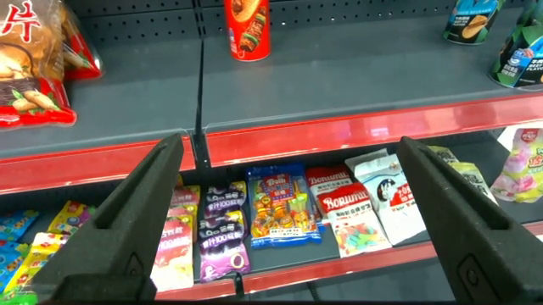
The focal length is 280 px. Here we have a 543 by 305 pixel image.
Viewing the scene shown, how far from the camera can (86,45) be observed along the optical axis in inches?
16.93

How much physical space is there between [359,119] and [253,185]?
0.443 m

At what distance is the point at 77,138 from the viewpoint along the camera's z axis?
314 millimetres

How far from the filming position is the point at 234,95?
370 mm

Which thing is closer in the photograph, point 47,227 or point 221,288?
point 221,288

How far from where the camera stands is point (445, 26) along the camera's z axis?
1.736 feet

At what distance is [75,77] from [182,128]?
9.71 inches

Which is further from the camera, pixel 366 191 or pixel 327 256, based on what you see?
pixel 366 191

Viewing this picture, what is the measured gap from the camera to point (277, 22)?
532 mm

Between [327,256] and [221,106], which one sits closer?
[221,106]

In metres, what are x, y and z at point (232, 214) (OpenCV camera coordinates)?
(-0.097, 0.140, 0.690)

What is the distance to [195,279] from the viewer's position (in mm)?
599

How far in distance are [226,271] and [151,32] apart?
0.501 m

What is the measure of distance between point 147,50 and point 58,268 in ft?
1.667

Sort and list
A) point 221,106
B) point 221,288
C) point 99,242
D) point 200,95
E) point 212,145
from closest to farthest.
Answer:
1. point 99,242
2. point 212,145
3. point 221,106
4. point 200,95
5. point 221,288

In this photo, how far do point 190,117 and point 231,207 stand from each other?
1.338ft

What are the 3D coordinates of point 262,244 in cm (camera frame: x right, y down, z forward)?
(-1.9, 19.5, 63.0)

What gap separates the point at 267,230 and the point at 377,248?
25.4 cm

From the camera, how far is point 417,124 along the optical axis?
1.125 ft

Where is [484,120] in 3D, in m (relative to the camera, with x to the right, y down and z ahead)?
(0.273, -0.049, 0.355)

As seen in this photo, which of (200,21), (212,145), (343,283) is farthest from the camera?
(343,283)

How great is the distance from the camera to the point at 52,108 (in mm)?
337

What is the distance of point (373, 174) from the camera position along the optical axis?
2.376 ft
